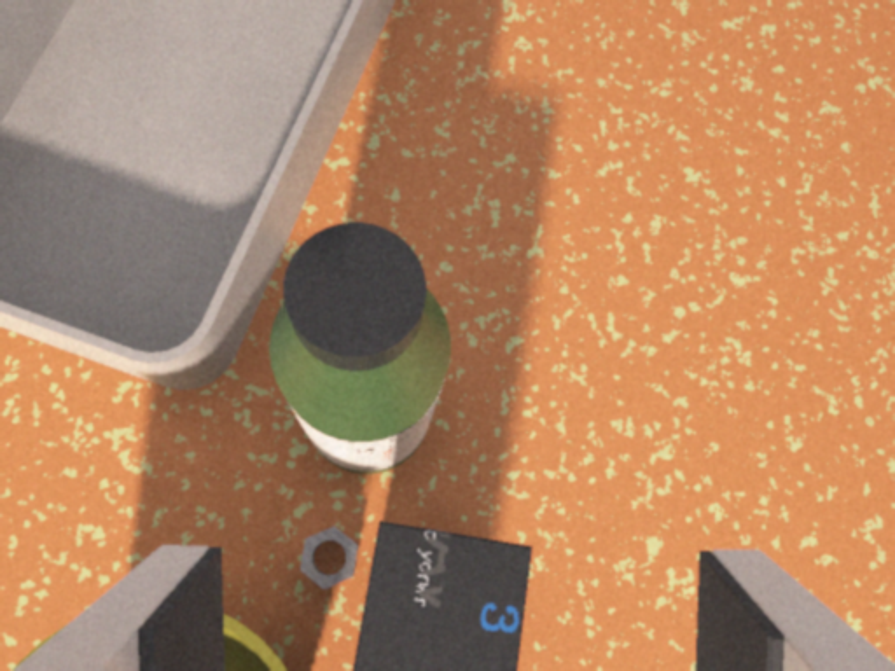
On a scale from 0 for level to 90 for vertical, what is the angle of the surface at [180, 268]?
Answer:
Roughly 0 degrees.
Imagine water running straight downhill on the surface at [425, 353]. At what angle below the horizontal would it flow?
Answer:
Roughly 70 degrees.
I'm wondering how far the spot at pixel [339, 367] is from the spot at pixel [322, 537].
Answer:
Roughly 5.3 in.
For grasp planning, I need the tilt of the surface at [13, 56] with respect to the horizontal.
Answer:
Roughly 90 degrees.
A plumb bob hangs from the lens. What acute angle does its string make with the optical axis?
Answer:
Roughly 16 degrees.
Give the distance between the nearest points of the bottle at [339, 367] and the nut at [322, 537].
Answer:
Roughly 0.8 in.
